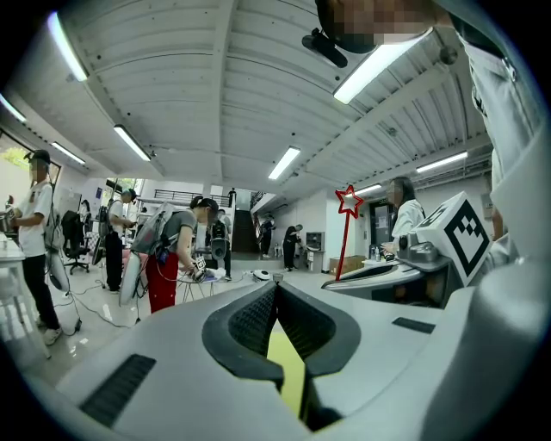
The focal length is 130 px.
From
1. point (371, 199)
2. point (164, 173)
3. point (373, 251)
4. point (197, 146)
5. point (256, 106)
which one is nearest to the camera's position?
point (256, 106)

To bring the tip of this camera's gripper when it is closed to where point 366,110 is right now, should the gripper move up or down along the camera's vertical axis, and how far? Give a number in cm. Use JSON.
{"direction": "up", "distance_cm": 181.0}

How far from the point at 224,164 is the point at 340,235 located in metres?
4.616

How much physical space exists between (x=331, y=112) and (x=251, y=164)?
238.0 cm

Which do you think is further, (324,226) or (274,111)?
(324,226)

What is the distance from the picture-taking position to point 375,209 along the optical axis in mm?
5128

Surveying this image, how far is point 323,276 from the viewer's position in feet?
12.777

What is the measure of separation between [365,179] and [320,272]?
358.1 centimetres

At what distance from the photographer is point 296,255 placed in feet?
16.677

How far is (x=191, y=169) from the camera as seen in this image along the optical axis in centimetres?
347.4

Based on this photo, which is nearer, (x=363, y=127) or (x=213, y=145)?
(x=363, y=127)

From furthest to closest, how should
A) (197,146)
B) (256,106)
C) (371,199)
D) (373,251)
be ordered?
(371,199) > (197,146) > (373,251) > (256,106)

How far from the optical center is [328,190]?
4588mm

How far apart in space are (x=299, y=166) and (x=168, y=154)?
3.567 metres

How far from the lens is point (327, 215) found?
14.667ft

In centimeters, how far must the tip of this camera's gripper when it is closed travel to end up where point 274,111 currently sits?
245.6

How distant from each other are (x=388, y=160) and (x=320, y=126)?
224.0cm

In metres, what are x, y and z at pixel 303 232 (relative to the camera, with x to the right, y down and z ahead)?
(1.099, 0.524, 5.344)

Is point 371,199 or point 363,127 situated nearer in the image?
point 363,127

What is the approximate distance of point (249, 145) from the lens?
2.655 meters

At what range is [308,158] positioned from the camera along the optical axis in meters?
3.048

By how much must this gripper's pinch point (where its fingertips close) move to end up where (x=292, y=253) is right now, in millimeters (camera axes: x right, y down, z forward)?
(550, 1203, 4572)

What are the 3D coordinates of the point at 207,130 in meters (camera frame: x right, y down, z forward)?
(-1.341, -1.732, 2.062)

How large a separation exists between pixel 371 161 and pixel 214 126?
145.18 inches

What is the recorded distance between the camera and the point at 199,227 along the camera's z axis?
12.344ft

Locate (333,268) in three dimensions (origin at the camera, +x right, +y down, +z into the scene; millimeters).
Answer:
(1911, 1653, 4058)

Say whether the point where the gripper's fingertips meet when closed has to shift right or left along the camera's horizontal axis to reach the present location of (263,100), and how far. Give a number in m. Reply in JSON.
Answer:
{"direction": "left", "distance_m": 0.220}
